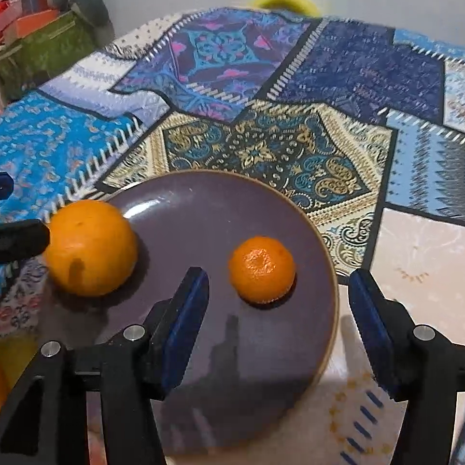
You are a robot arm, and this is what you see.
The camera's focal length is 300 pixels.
Edge to edge, the mandarin located at x=262, y=268 spans 3.7 cm.
As the crow flies, the plate located at x=208, y=366 to the large orange located at x=91, y=246 is 9.6 cm.
